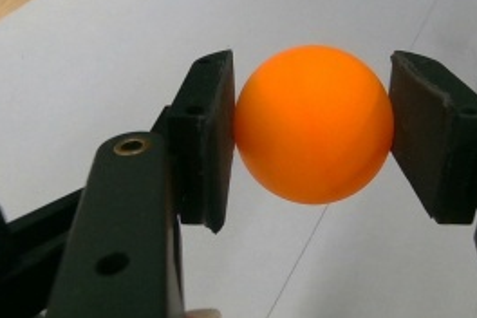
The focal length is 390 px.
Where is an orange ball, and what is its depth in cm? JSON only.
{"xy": [311, 114], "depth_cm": 9.2}
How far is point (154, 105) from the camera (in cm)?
27.0
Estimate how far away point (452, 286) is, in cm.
20.8
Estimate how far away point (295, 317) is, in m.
0.196
